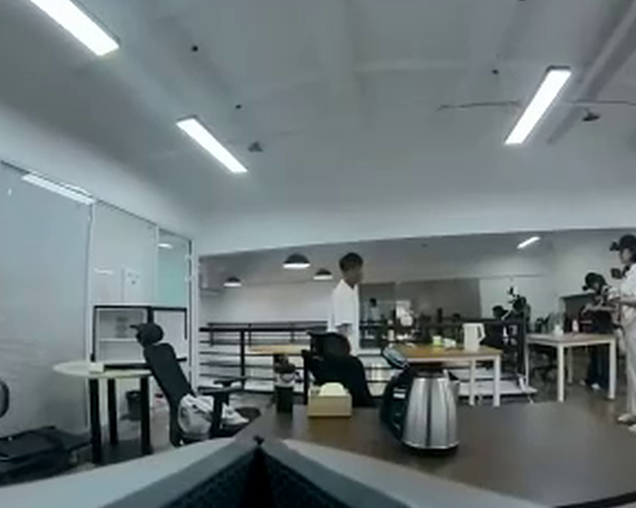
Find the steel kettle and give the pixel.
(423, 410)
